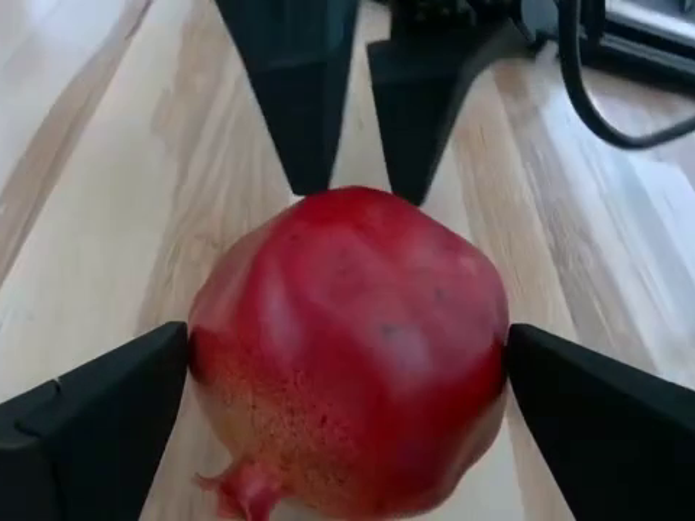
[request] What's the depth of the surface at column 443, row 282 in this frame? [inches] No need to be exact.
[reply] 4
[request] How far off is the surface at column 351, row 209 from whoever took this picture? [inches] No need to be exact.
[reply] 4
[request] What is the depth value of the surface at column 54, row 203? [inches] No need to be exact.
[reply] 6
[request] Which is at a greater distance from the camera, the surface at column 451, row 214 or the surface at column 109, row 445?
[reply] surface at column 451, row 214
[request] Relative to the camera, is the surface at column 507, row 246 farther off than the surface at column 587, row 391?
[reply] yes
